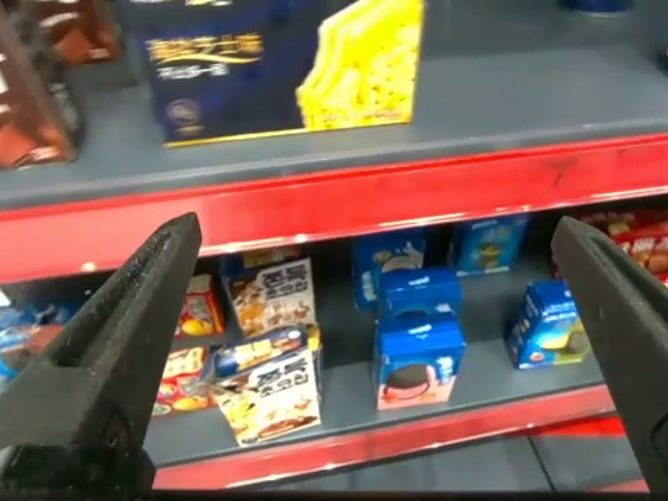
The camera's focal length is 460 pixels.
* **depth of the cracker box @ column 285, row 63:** 26.2 centimeters
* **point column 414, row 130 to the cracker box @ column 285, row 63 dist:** 9.1 centimeters
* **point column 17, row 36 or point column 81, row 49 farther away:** point column 81, row 49
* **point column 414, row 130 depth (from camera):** 29.5 centimeters
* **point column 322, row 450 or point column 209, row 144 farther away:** point column 322, row 450
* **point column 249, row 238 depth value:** 27.7 centimeters
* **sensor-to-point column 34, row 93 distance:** 24.7 centimeters
